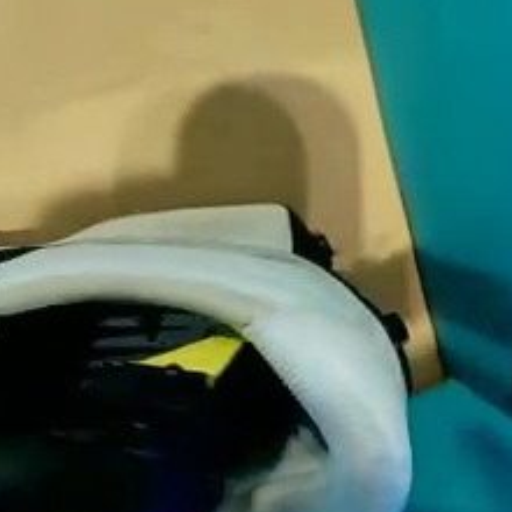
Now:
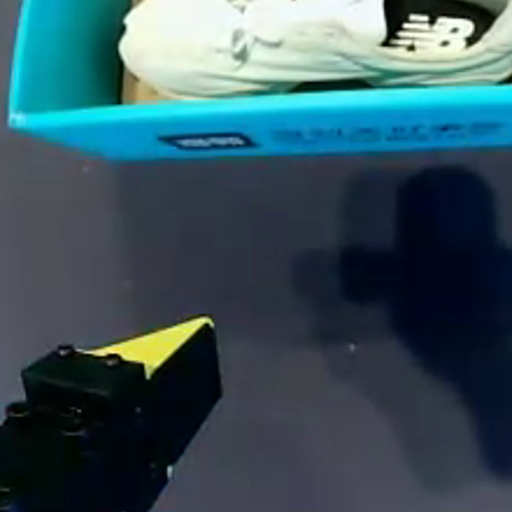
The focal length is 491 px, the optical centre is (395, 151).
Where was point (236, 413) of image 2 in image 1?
out of view
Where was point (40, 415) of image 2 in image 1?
on the gripper
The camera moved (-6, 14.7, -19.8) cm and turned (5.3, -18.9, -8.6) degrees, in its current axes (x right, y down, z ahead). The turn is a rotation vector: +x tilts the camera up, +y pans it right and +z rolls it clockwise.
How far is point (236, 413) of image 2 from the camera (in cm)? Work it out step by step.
Same point in image 1: out of view, so can't triangulate
Depth: about 33.1 cm
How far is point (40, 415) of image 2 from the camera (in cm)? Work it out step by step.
Same point in image 1: it moves with the camera, so can't triangulate
Depth: about 6.3 cm
